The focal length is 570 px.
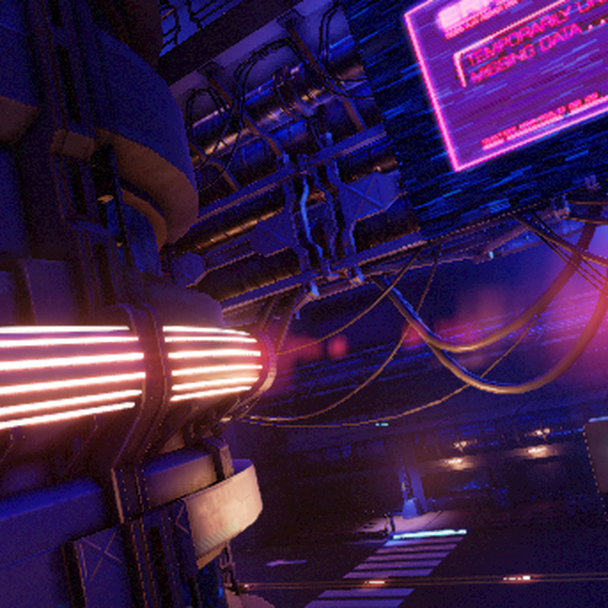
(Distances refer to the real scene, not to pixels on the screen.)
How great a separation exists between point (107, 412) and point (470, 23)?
765 centimetres

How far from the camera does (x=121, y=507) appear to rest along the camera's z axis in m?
5.21

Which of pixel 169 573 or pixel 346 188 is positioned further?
pixel 346 188

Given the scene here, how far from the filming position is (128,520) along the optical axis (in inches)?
206

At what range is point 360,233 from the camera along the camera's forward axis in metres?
11.4

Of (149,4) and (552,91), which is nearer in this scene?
(552,91)

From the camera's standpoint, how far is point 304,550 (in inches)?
1288

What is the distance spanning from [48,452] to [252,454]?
1353 inches

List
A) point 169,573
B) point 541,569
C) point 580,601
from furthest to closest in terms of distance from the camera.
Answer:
point 541,569, point 580,601, point 169,573

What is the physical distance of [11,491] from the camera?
490 centimetres

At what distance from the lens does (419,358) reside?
32447 millimetres

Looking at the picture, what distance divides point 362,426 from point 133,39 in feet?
98.1

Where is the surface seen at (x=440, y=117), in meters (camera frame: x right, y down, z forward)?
(2.28, -3.02, 9.30)

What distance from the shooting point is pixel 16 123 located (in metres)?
5.91

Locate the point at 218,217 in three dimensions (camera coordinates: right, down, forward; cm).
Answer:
(-186, -195, 1350)

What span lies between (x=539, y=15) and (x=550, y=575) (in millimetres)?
19827

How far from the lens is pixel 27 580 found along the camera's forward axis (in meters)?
4.63

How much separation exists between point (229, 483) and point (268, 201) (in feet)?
23.9

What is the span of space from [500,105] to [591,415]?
2491cm

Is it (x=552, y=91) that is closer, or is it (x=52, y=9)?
(x=52, y=9)

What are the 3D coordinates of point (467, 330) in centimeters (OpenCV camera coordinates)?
(968, 160, 3234)

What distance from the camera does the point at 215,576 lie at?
753 centimetres

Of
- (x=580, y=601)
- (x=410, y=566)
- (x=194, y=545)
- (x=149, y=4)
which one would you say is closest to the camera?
(x=194, y=545)
